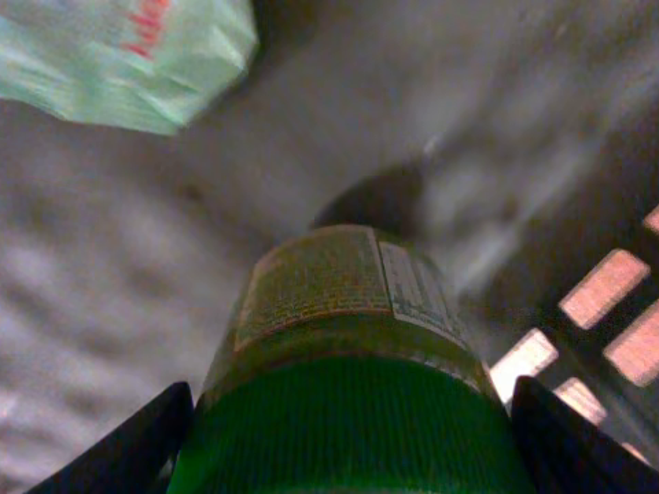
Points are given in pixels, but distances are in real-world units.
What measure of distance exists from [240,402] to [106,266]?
0.347 ft

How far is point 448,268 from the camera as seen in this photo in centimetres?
15.9

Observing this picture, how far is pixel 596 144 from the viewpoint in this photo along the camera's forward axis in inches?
5.48

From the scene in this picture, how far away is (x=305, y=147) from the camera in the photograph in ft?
0.458

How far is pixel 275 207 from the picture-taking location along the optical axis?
14.8 cm

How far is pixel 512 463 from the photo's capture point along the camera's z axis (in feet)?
0.228

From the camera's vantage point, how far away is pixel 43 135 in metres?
0.137

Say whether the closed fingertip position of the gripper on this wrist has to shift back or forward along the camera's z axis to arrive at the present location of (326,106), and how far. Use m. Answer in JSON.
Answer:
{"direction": "forward", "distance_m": 0.039}

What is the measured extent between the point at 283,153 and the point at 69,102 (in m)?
0.057

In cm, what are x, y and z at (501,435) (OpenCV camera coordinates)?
(2.9, 3.2, 7.3)

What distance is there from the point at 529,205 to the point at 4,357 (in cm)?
19.8

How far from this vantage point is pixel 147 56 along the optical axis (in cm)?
10.9

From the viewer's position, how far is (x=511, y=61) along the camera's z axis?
12.8 centimetres

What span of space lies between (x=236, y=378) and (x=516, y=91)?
0.115m

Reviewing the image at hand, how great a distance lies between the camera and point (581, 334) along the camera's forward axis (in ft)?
0.461

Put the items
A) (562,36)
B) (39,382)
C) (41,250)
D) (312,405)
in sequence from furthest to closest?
(39,382) > (41,250) > (562,36) > (312,405)

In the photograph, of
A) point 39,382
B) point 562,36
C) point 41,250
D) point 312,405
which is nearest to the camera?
point 312,405

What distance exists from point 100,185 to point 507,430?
5.23 inches

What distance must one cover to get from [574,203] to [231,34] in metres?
0.121

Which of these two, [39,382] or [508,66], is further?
[39,382]

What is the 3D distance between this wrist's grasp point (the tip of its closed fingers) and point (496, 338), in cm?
9.6

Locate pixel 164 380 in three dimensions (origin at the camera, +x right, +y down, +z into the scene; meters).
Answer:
(-0.064, 0.053, 0.179)

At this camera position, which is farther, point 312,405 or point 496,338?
point 496,338

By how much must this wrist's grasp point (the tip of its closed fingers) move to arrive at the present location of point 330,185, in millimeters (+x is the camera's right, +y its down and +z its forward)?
(-5, -54, 50)

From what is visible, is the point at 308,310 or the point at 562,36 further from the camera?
the point at 562,36

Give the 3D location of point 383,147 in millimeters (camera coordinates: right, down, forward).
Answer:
(17, -31, 140)

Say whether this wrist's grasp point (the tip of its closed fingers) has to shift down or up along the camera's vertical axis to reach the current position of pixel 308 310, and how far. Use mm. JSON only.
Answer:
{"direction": "up", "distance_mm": 22}
